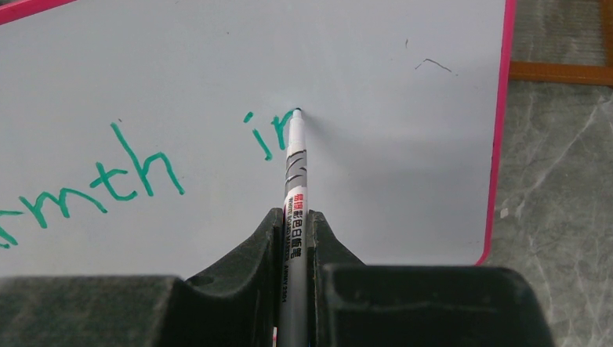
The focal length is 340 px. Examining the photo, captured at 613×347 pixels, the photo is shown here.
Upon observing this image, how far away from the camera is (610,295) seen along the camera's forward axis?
318 millimetres

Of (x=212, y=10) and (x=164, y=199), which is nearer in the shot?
(x=212, y=10)

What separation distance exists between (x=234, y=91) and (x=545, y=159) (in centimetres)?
34.8

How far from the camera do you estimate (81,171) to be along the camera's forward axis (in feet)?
0.610

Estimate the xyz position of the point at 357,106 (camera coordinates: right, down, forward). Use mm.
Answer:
(29, -38, 192)

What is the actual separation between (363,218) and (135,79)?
0.167m

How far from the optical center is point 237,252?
0.324 ft

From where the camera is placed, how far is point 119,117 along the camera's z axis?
0.568 feet

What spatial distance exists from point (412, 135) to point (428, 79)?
0.036m

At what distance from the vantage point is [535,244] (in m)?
0.337

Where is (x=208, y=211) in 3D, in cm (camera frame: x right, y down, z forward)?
(-6.2, 2.4, 21.6)

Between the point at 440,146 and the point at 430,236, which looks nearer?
the point at 440,146

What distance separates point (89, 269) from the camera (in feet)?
0.744

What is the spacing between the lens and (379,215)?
24.7 centimetres

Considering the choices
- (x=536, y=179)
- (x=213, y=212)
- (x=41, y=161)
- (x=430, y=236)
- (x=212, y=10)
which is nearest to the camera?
(x=212, y=10)

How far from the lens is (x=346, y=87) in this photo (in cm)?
18.5

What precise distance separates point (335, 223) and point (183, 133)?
120 millimetres

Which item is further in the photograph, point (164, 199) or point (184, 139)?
point (164, 199)

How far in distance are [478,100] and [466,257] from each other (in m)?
0.157

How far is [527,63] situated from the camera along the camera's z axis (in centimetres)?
37.7

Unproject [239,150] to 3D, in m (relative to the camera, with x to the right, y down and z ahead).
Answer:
(-0.038, -0.013, 0.195)

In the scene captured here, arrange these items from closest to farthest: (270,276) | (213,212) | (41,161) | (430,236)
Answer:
(270,276)
(41,161)
(213,212)
(430,236)

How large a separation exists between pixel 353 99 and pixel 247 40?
64 millimetres
